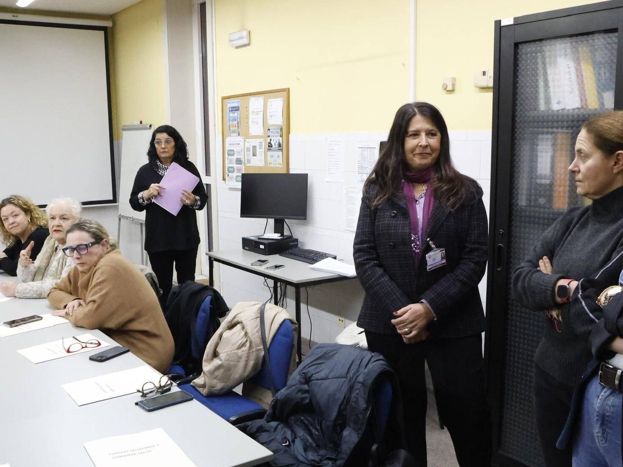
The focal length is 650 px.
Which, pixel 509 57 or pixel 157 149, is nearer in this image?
pixel 509 57

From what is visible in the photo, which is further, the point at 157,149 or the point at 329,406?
the point at 157,149

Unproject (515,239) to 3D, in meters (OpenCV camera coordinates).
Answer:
(0.84, 0.02, 2.68)

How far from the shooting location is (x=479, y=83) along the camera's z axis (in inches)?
126

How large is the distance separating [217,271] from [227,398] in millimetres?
3489

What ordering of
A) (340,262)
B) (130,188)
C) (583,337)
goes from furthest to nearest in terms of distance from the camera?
(130,188)
(340,262)
(583,337)

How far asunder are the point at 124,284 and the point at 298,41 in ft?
8.26

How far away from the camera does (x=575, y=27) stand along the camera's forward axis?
240 cm

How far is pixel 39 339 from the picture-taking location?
2703 millimetres

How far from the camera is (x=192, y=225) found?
4821mm

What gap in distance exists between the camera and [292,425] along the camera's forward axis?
2.13m

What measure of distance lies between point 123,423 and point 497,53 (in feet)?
6.51

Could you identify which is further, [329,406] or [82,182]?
[82,182]

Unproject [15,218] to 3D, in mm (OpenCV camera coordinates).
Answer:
(-1887, -96, 4178)

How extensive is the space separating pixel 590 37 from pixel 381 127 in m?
1.66

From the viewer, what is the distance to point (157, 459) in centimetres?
162

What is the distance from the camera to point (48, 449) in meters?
1.69

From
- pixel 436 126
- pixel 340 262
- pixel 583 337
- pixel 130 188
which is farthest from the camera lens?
pixel 130 188

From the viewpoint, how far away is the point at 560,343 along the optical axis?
1856mm

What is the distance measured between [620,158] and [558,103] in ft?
2.49

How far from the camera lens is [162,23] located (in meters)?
6.37

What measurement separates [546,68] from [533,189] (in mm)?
468

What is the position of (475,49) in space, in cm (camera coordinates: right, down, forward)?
(81, -91, 327)
